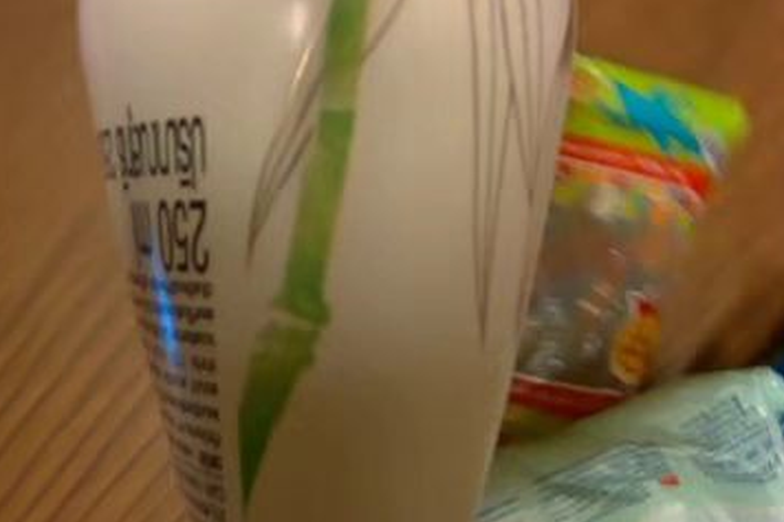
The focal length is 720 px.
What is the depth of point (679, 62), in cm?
23.9
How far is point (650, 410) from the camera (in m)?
0.21
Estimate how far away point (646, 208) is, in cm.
23.3
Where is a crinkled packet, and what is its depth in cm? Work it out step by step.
Location: (655, 131)
Opposite edges: (598, 410), (664, 77)
Size in the image = √((664 − 598)² + (410 − 77)²) = 339 px
Real size ≈ 11.1 cm
Distance from the camera = focal length × real size / size in the image = 720 × 11.1 / 339 = 23.6 cm
